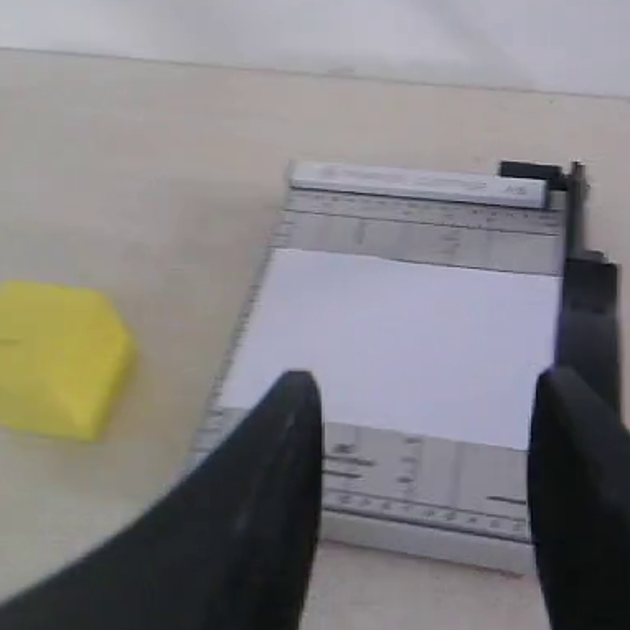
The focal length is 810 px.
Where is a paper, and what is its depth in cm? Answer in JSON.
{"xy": [394, 343], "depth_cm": 43.7}
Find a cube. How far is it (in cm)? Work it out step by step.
Location: (42, 357)
Edges: (10, 428), (78, 287)
Apparent span = √((78 − 10)² + (428 − 287)²) = 157 px
Real span ≈ 8.8 cm
Depth = focal length × real span / apparent span = 810 × 8.8 / 157 = 45.4 cm
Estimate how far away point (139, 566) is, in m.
0.07
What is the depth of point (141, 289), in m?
0.53
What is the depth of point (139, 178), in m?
0.60
